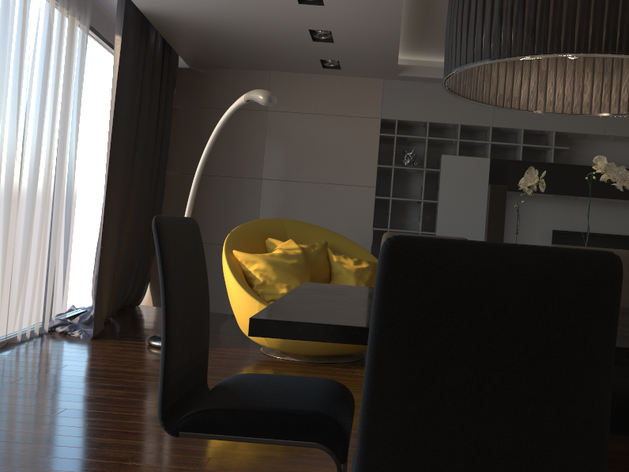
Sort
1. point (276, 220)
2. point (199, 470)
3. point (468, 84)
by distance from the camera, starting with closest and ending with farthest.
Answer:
point (468, 84) → point (199, 470) → point (276, 220)

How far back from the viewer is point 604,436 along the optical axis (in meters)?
1.07

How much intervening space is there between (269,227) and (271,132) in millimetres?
1741

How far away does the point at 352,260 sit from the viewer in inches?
219

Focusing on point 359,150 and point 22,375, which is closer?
point 22,375

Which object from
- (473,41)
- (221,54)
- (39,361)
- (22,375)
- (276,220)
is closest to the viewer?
(473,41)

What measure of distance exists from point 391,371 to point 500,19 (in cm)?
102

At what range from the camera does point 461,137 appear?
7.26 m

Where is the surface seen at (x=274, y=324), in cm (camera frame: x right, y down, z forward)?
(-8, 19, 151)

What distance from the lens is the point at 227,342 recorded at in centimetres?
555

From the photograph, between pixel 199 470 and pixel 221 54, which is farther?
pixel 221 54

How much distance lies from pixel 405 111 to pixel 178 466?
4915 mm

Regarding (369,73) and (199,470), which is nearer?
(199,470)

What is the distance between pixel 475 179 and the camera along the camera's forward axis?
6.89 meters

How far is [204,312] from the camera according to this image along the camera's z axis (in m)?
2.15

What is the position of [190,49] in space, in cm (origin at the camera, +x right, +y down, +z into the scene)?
(-114, -173, 651)

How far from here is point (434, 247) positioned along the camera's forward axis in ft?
3.39

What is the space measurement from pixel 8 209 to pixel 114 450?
2.23 metres

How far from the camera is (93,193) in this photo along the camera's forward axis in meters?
6.53

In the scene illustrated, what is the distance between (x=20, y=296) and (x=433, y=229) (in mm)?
4050

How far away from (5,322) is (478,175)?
4392mm

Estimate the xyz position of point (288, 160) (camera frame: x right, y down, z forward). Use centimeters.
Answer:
(-26, -76, 708)

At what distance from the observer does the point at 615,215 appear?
7123 millimetres
